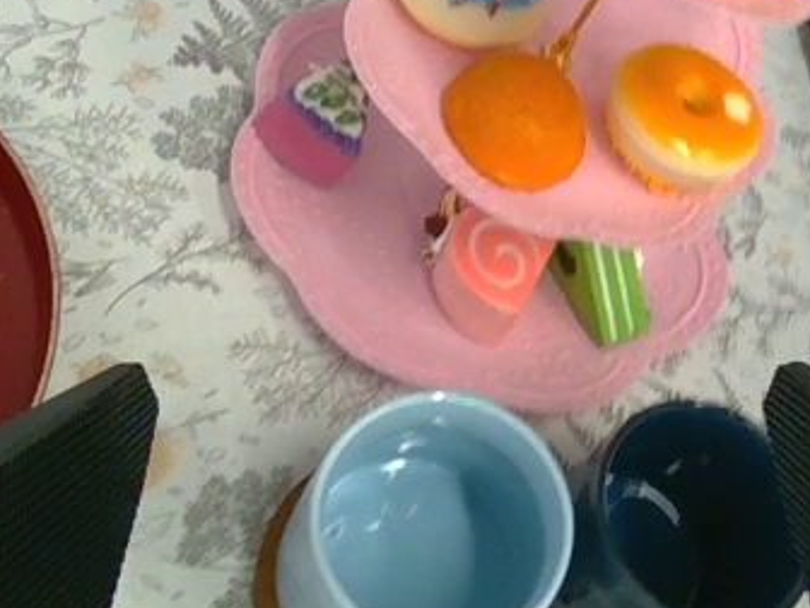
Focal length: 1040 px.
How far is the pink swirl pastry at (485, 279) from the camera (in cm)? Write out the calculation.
Real size: about 4.5 cm
Opposite edges: (438, 259), (529, 298)
Size in pixels = sqrt((529 - 438)^2 + (298 - 259)^2) = 99 px
Distance = focal length * real size / size in pixels = 1040 * 4.5 / 99 = 47.3 cm
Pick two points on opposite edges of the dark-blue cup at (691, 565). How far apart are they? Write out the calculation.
Real size: about 8.6 cm
Opposite edges: (577, 523), (794, 603)
Size in pixels = sqrt((794 - 577)^2 + (603 - 523)^2) = 231 px
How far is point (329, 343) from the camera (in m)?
0.47
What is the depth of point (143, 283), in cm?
46.6
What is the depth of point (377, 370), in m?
0.45
